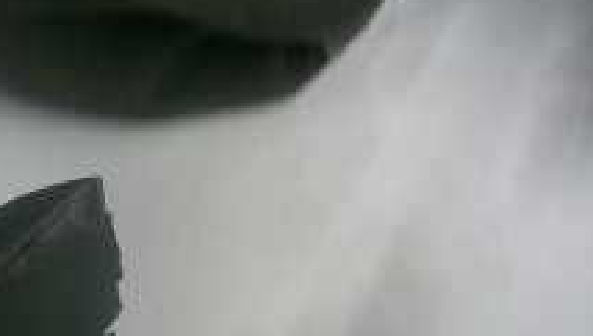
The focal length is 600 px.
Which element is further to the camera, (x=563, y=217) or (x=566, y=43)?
(x=566, y=43)

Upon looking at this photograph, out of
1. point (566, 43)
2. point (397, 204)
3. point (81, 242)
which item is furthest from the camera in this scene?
point (566, 43)

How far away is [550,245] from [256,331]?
105mm

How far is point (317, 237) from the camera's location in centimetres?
18.8

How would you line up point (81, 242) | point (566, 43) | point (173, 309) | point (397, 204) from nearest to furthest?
point (81, 242)
point (173, 309)
point (397, 204)
point (566, 43)

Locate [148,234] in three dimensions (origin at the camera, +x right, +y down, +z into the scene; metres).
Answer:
(-0.042, 0.019, 0.179)

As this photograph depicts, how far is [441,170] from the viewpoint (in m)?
0.211

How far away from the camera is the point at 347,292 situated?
0.586ft

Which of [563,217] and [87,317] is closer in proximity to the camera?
[87,317]

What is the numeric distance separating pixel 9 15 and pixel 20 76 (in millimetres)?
23

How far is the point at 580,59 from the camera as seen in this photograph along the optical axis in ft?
0.849

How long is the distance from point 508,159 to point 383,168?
0.166ft

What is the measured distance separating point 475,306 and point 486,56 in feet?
0.376

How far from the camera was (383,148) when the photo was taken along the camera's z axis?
0.212 m

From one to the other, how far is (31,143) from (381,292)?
0.115 meters

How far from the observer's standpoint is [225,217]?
0.186m

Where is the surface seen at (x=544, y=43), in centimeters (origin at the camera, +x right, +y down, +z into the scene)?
(11.1, -5.6, 26.1)

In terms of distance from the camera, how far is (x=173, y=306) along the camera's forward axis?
0.168 m

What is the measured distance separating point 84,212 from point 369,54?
0.175 meters

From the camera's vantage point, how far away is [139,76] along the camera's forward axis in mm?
184

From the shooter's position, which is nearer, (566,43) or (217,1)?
(217,1)

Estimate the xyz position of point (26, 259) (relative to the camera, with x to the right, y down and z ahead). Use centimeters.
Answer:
(-3.0, 1.0, 6.9)

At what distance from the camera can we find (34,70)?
18.0cm
